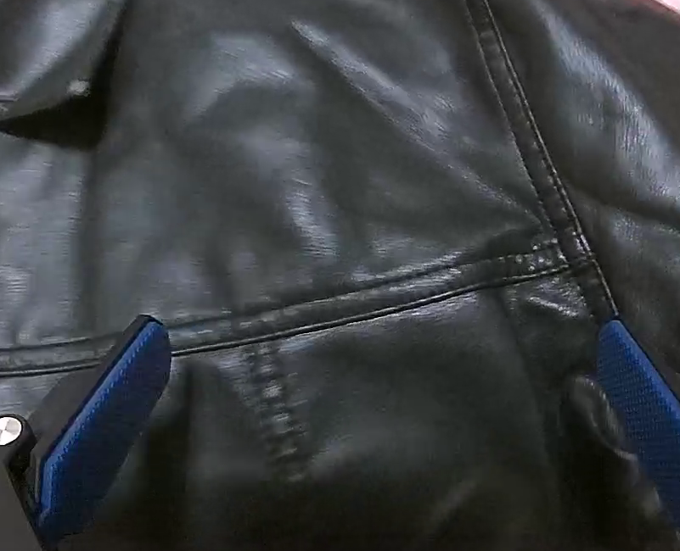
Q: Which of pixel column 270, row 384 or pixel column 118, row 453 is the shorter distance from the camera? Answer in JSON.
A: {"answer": "pixel column 118, row 453"}
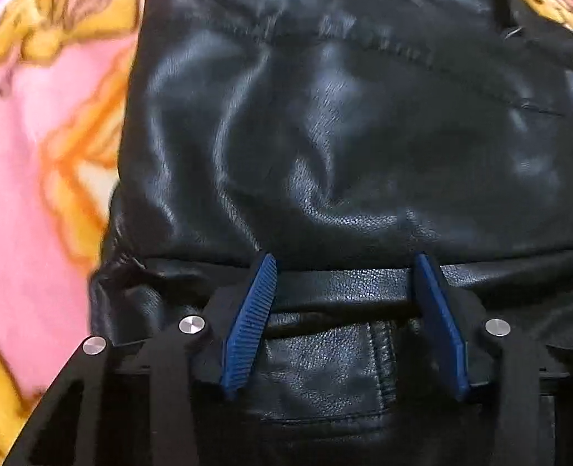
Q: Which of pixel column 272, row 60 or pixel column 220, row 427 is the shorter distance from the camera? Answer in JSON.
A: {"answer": "pixel column 220, row 427"}
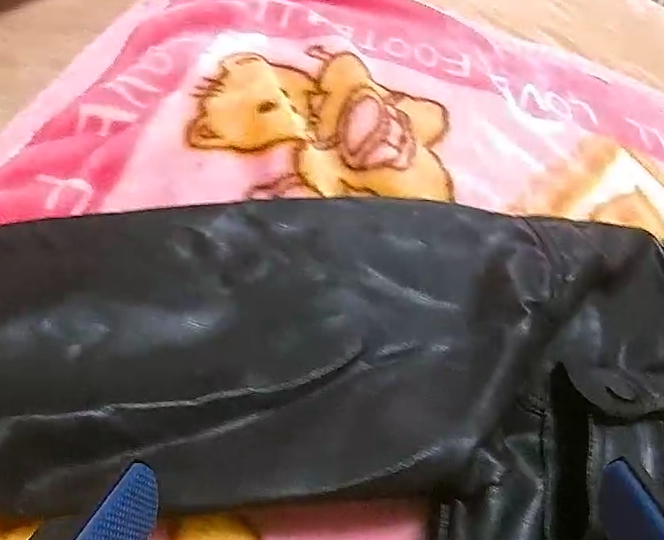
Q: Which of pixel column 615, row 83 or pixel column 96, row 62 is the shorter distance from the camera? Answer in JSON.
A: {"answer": "pixel column 96, row 62"}
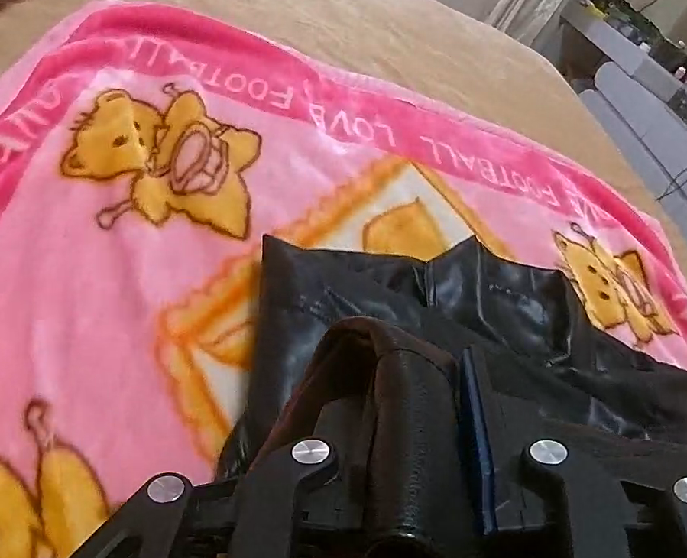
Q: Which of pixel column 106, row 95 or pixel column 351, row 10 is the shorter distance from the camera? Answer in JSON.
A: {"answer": "pixel column 106, row 95"}
